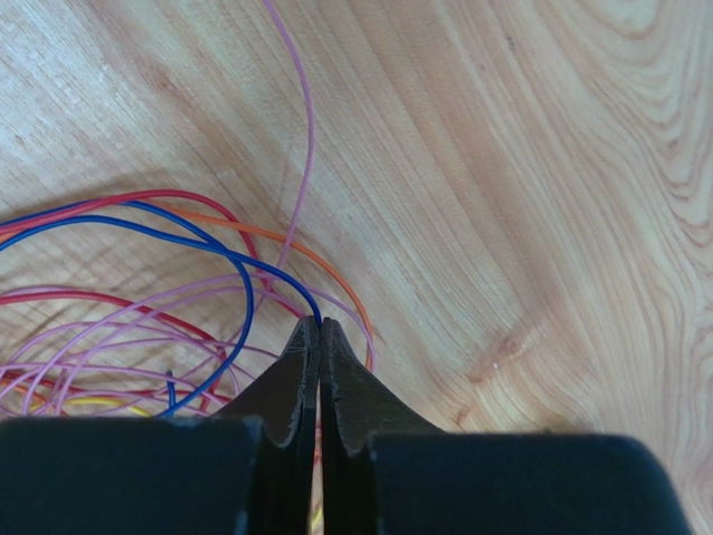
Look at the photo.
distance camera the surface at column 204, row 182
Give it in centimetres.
13.0 cm

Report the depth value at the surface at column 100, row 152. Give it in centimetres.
11.8 cm

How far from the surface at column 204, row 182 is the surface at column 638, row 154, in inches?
6.0 in

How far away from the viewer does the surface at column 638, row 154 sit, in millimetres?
178 mm

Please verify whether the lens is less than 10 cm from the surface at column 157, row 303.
no

